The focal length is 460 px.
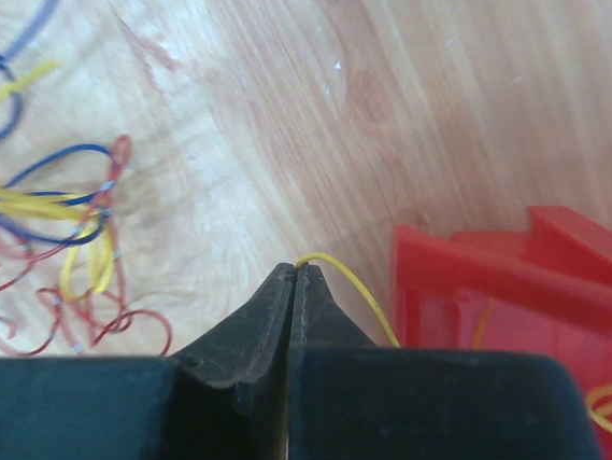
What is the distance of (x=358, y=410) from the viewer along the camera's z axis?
31 mm

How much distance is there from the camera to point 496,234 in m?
0.165

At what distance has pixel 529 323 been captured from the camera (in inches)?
6.75

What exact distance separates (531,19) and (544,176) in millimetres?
52

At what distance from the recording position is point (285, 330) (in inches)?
3.62

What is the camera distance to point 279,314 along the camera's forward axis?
9.9 cm

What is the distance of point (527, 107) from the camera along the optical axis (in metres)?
0.154

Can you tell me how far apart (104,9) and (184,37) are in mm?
27

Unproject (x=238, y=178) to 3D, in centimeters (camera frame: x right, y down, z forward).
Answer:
(-2.4, -1.9, 16.5)

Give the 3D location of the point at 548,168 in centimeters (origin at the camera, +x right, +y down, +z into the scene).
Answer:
(8.5, -2.2, 16.0)

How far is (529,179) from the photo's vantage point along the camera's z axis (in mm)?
162

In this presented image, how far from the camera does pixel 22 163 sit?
0.545ft

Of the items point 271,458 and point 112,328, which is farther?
point 112,328

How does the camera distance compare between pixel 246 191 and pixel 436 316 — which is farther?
pixel 246 191

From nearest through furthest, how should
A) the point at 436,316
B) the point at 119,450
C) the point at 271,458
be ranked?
the point at 119,450, the point at 271,458, the point at 436,316

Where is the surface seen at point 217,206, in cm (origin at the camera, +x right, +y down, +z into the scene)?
(-3.2, -0.9, 16.9)

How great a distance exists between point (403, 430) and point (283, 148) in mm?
138

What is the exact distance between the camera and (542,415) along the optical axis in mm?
31

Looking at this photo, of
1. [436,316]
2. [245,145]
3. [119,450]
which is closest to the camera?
[119,450]

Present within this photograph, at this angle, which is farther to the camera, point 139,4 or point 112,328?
point 112,328

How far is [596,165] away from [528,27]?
0.054m

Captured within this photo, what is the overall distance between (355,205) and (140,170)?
0.257ft

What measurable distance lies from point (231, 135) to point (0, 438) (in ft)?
0.452
